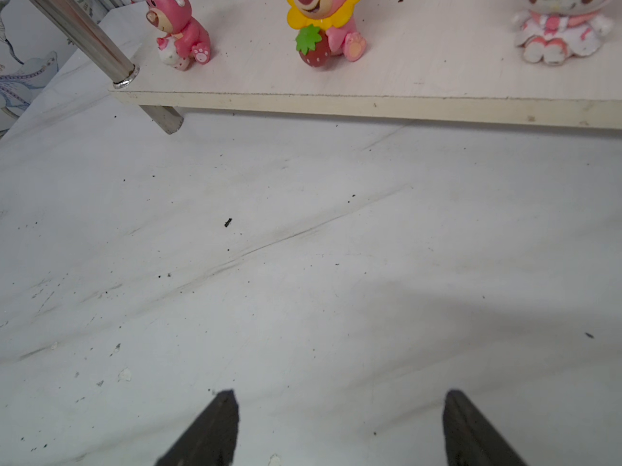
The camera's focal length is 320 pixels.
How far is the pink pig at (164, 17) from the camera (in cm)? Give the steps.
Physical size ≈ 3.3 cm
Edge pixels: (150, 22), (191, 9)
Size in pixels = √((191 − 150)² + (22 − 9)²) = 43 px
Distance from the camera = focal length × physical size / size in pixels = 320 × 3.3 / 43 = 24.6 cm
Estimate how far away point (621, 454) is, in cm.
13.6
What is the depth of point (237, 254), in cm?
25.5
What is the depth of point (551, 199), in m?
0.194
